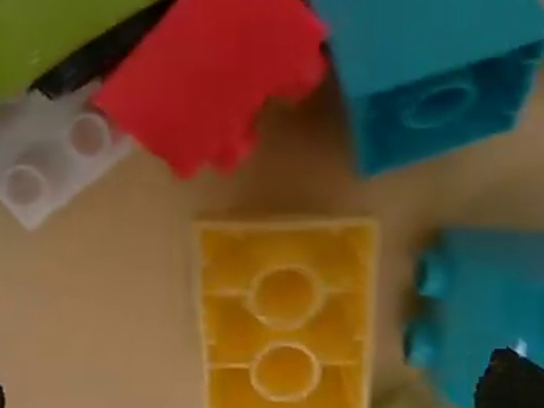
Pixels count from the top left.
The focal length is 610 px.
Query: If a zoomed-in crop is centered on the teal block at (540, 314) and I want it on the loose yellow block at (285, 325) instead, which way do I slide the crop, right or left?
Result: left
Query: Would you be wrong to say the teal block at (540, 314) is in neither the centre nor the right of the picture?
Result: yes
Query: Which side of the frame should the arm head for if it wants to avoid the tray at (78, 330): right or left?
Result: right
